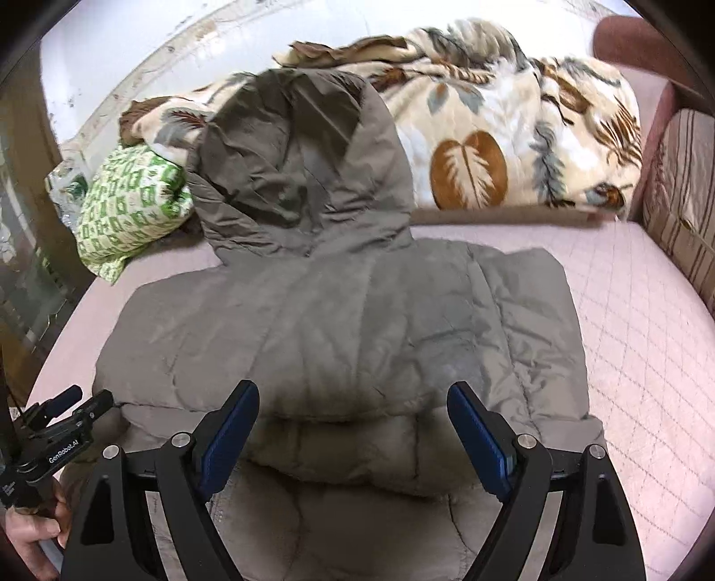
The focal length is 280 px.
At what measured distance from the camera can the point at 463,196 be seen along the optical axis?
12.97 inches

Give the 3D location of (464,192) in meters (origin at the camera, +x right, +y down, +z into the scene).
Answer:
(0.151, -0.155, 0.325)

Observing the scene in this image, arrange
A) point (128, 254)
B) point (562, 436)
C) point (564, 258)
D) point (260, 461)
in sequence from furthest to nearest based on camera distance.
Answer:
point (128, 254) → point (564, 258) → point (260, 461) → point (562, 436)

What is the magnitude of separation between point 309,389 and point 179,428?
0.384 ft

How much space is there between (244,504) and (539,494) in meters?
0.172

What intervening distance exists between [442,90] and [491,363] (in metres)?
0.392

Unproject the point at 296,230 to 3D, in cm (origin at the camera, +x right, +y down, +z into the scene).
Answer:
(-7.7, -10.6, 36.0)

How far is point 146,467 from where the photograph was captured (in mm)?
55

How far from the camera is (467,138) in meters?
0.296

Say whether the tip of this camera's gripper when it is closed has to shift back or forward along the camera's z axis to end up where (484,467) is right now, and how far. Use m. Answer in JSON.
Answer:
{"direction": "back", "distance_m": 0.059}

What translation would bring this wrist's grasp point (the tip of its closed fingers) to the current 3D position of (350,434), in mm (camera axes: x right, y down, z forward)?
(-2, 37, 18)

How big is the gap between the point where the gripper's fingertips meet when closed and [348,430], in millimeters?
40

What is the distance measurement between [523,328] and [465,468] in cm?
10.0

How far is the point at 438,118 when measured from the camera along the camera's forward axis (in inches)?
11.89

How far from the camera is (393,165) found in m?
0.266

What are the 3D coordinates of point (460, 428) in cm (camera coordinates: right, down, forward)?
(4.2, 4.7, 9.4)

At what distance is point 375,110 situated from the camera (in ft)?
0.759

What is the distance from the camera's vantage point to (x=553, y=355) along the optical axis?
14.4 cm

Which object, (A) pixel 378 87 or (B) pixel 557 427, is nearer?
(B) pixel 557 427

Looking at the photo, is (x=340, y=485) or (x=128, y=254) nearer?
(x=340, y=485)

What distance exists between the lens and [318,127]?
27.1 centimetres

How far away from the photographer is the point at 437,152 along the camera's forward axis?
317 mm

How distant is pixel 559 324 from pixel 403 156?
230mm

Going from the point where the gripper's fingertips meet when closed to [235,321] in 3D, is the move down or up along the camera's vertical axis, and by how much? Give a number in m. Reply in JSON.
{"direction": "up", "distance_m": 0.026}

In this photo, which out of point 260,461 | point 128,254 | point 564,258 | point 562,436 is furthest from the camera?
point 128,254

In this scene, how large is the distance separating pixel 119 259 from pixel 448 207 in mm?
716
